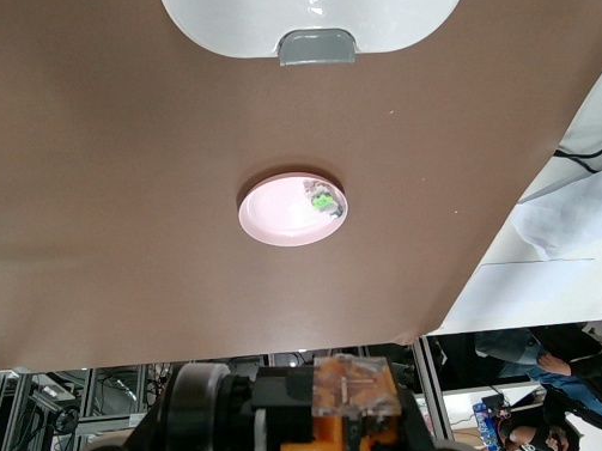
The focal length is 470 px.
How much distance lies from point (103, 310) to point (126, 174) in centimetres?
43.7

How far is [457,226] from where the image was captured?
88.4 centimetres

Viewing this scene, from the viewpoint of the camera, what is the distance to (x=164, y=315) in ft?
3.415

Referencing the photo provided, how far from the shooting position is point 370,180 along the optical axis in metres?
0.753

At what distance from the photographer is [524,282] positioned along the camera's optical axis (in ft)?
3.683

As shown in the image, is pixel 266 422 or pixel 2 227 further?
pixel 2 227

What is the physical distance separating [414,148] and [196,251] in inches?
16.85

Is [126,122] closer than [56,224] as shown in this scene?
Yes

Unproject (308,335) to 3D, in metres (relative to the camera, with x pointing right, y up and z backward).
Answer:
(0.019, -0.293, -1.219)

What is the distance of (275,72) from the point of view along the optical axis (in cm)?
57.7

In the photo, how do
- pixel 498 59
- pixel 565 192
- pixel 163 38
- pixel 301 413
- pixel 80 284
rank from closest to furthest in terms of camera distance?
pixel 301 413 → pixel 163 38 → pixel 498 59 → pixel 565 192 → pixel 80 284

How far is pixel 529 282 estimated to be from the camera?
112.6 centimetres

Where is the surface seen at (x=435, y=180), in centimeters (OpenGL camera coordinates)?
(22.3, 7.5, -77.0)

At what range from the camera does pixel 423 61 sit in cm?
58.5

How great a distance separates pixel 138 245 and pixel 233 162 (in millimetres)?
266

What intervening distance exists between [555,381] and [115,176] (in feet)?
7.309

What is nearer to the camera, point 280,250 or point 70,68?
point 70,68

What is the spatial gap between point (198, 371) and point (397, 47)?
0.346m

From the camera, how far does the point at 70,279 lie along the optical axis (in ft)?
2.915

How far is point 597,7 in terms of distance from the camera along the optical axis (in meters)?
0.547

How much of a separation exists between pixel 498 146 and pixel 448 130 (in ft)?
0.327

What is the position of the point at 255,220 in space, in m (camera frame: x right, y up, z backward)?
(-0.076, 0.007, -0.788)

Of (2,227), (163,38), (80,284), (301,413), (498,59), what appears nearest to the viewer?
(301,413)
